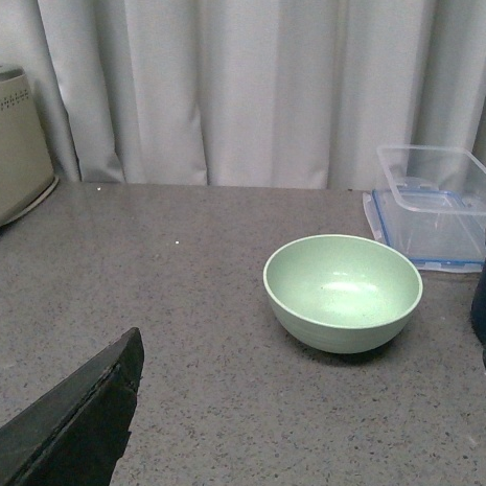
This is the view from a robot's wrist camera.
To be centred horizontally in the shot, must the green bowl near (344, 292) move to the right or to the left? Left.
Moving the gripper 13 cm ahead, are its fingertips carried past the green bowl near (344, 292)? No.
